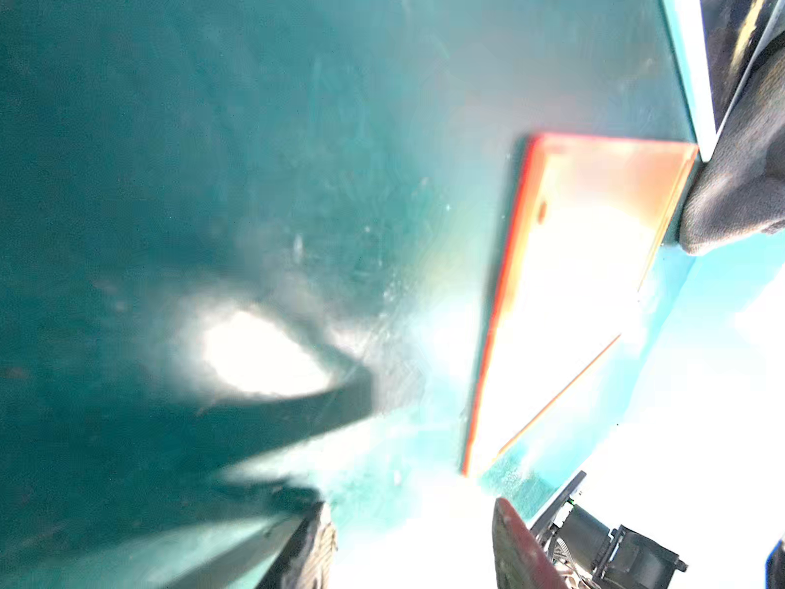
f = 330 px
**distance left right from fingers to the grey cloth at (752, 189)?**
It comes to 27.4cm right.

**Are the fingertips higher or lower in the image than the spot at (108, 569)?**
The fingertips are higher in the image.

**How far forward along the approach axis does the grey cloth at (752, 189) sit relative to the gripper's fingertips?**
21.8cm more.

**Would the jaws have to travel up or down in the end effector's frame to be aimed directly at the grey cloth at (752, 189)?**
The gripper should go up.

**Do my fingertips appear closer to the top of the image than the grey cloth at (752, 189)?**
No.

